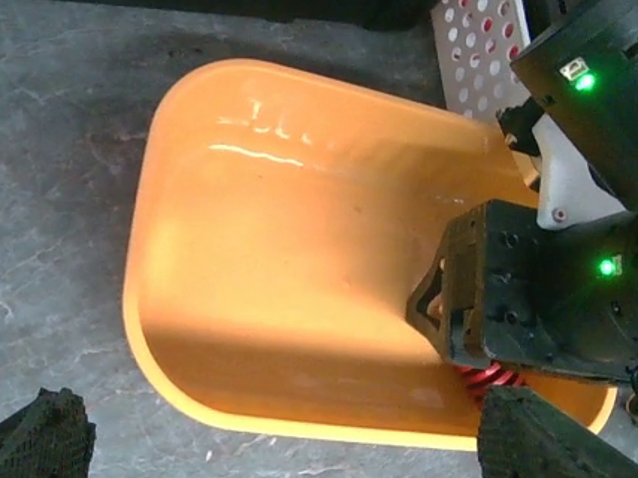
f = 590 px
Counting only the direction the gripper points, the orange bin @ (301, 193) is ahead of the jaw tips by 24.1 centimetres.
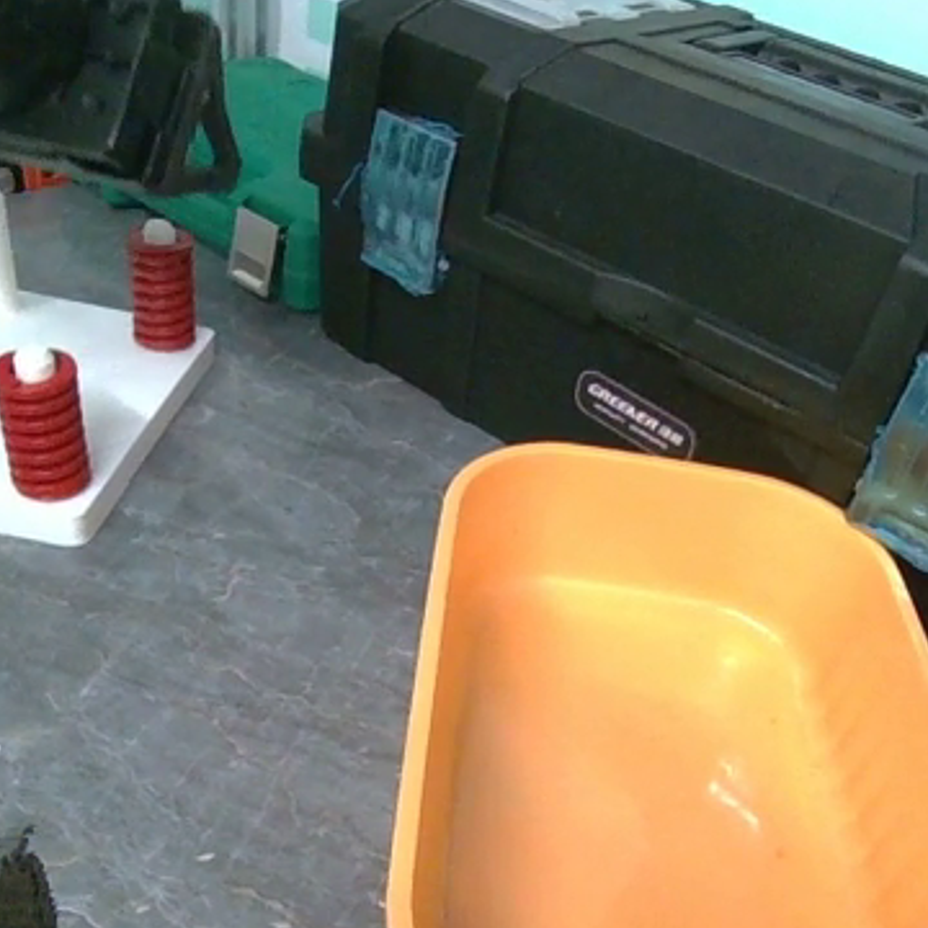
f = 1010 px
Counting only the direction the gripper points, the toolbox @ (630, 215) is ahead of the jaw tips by 32.9 centimetres.
